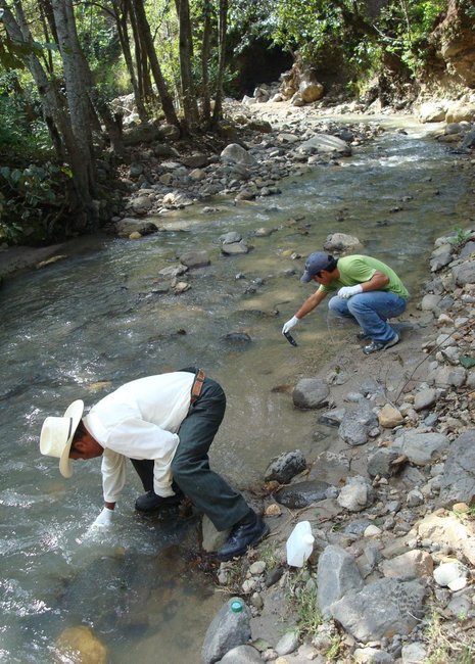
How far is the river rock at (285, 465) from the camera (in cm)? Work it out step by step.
Opposite edges: (265, 482), (302, 452)
Actual size ≈ 29.9 cm
Size in pixels = sqrt((302 - 265)^2 + (482 - 452)^2) = 48 px
Focal length ≈ 560 px
Distance from the camera = focal length * actual size / size in pixels = 560 * 29.9 / 48 = 348.8 cm
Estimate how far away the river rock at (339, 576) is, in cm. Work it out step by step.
Opposite edges: (330, 544), (329, 617)
Actual size ≈ 32.2 cm
Size in pixels = sqrt((330 - 329)^2 + (617 - 544)^2) = 73 px
Distance from the camera = focal length * actual size / size in pixels = 560 * 32.2 / 73 = 247.0 cm
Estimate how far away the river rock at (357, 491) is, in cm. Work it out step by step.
Opposite edges: (355, 475), (355, 512)
Actual size ≈ 20.2 cm
Size in pixels = 512 - 475 = 37 px
Distance from the camera = focal length * actual size / size in pixels = 560 * 20.2 / 37 = 305.7 cm
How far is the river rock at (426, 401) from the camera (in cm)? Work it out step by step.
Opposite edges: (413, 399), (437, 399)
Actual size ≈ 15.9 cm
Size in pixels = 437 - 413 = 24 px
Distance from the camera = focal length * actual size / size in pixels = 560 * 15.9 / 24 = 371.0 cm
